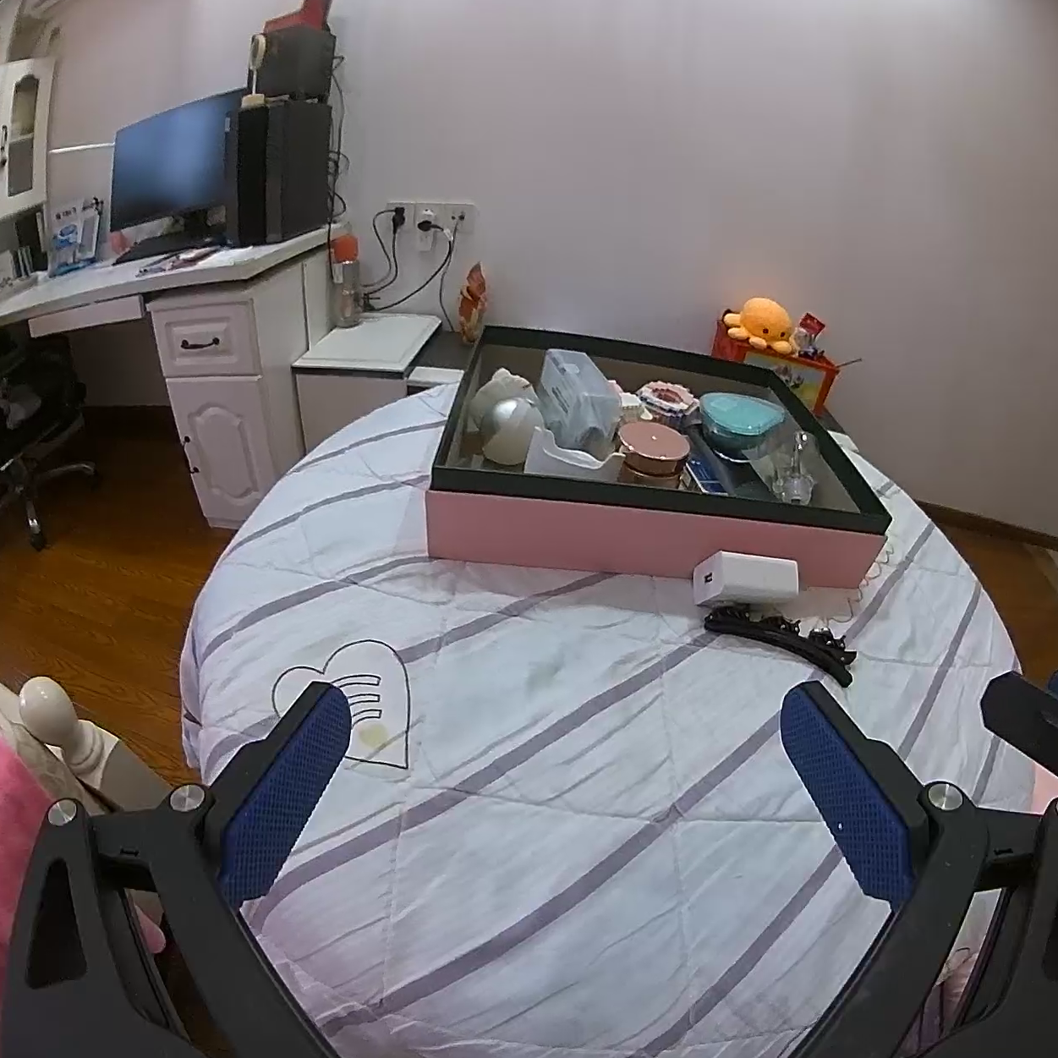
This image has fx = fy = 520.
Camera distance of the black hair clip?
Roughly 268 mm
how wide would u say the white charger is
Roughly 27 mm
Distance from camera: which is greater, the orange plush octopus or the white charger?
The orange plush octopus
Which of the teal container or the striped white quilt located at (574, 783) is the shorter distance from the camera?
The striped white quilt
